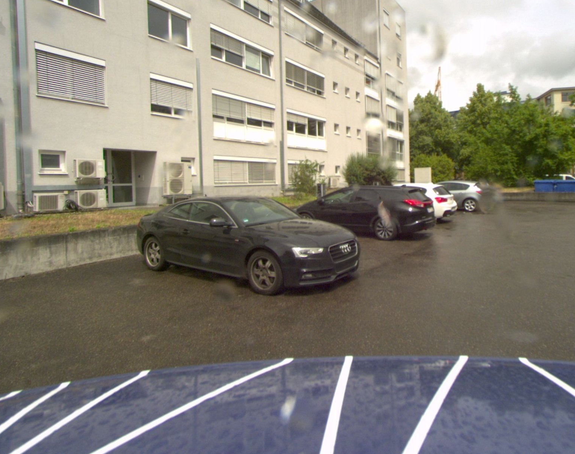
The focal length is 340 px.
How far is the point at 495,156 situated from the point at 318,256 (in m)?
27.7

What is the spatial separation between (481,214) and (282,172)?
35.8ft

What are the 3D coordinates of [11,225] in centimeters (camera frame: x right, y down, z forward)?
(-688, -15, 1030)

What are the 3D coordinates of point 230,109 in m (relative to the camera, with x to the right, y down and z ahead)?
(-2.61, -5.78, 16.84)

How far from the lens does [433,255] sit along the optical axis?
24.4 ft

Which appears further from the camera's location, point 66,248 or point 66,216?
point 66,216

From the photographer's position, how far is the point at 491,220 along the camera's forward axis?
1228 centimetres

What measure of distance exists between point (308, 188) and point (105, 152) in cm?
773

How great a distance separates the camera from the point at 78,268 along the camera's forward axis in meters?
7.61

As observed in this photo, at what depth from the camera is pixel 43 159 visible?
12.0 m

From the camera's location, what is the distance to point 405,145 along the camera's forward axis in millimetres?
33958

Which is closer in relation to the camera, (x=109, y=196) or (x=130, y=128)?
(x=130, y=128)

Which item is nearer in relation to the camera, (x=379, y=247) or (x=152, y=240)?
(x=152, y=240)

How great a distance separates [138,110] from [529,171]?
2674cm

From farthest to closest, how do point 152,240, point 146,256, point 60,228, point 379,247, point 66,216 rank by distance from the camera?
1. point 66,216
2. point 60,228
3. point 379,247
4. point 146,256
5. point 152,240

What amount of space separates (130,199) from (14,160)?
16.2ft

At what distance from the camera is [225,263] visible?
535cm

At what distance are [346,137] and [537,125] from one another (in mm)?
15554

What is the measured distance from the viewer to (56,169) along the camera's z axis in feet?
40.2

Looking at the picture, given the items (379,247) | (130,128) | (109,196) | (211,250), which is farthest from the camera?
(109,196)

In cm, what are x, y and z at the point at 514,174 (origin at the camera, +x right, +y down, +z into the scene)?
(1824, -408, 2407)

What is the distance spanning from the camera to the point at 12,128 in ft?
36.5

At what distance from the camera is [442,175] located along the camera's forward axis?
93.6ft
